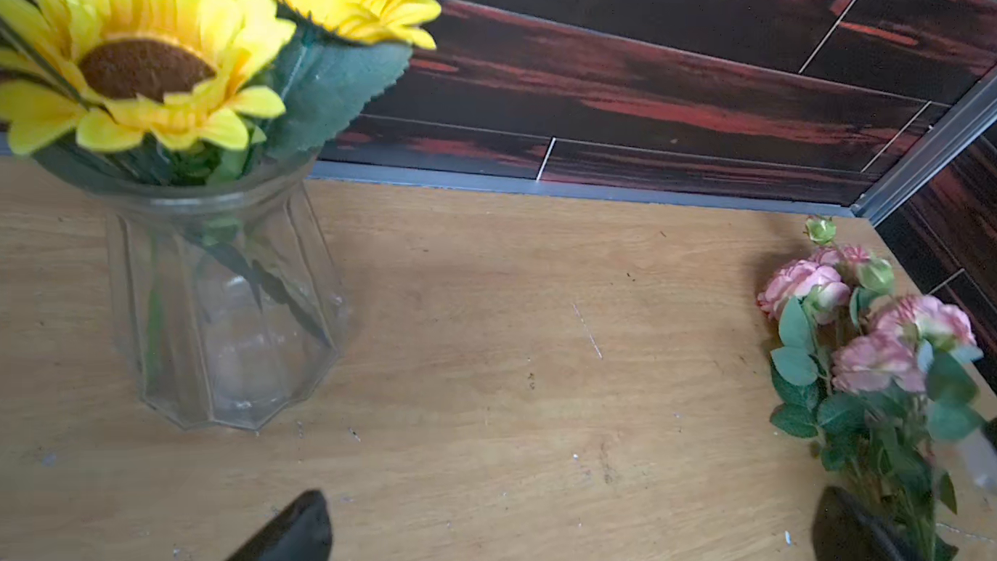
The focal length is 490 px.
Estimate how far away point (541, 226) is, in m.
0.46
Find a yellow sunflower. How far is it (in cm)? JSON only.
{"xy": [155, 31], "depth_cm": 15.5}
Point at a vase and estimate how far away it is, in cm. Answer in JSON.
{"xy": [199, 234], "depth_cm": 16.5}
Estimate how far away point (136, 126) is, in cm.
13.3
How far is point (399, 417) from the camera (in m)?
0.31
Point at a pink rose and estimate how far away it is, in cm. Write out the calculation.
Position in the image: (876, 361)
Edges: (879, 333), (879, 389)
Size in the image = 389 − 333 = 56 px
Real size ≈ 4.3 cm
Distance = focal length × real size ÷ size in the image = 490 × 4.3 ÷ 56 = 37.6 cm
